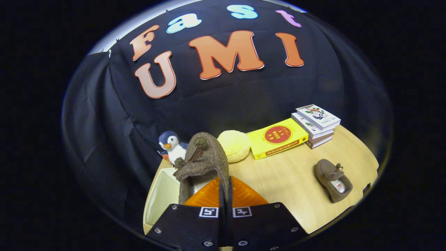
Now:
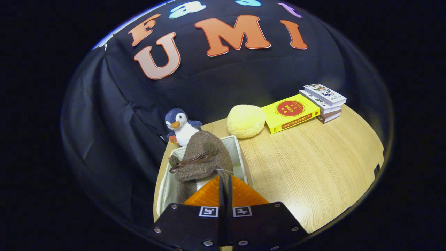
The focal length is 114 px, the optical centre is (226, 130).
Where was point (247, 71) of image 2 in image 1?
[239, 94]
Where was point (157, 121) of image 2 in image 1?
[155, 137]
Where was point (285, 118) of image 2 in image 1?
[271, 145]
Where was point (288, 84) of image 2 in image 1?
[280, 106]
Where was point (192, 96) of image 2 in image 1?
[187, 116]
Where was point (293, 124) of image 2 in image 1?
[278, 151]
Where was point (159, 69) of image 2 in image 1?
[156, 88]
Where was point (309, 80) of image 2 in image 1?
[304, 100]
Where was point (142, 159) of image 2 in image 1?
[138, 170]
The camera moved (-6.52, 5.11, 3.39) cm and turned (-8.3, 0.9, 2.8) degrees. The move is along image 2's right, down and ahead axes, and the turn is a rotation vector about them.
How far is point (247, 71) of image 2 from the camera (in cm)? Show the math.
Match in image 1: (239, 94)
Lens distortion: too large to triangulate
Depth ≈ 53.4 cm
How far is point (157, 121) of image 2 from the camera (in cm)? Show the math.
Match in image 1: (155, 137)
Lens distortion: too large to triangulate
Depth ≈ 75.5 cm
